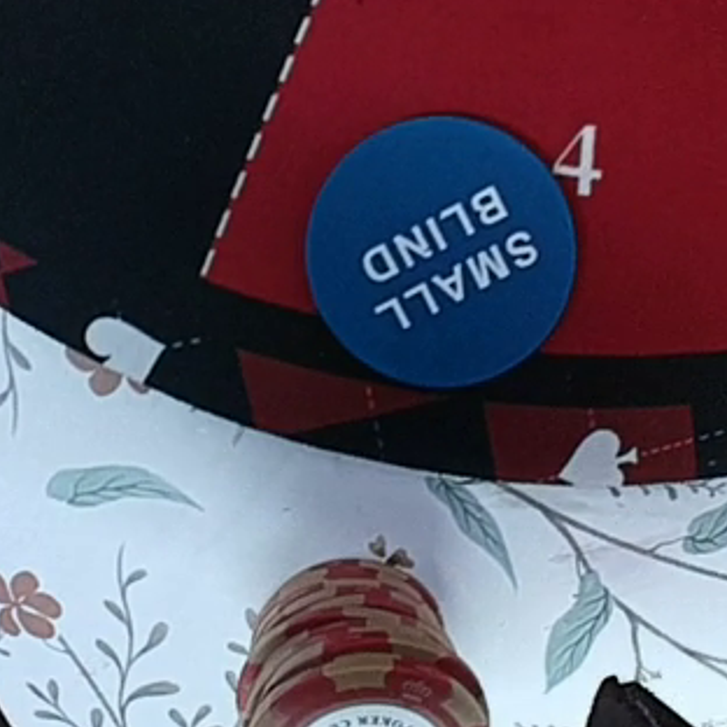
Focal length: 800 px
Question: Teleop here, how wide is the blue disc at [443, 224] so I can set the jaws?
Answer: 48mm

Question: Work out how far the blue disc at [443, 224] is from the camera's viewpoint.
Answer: 137mm

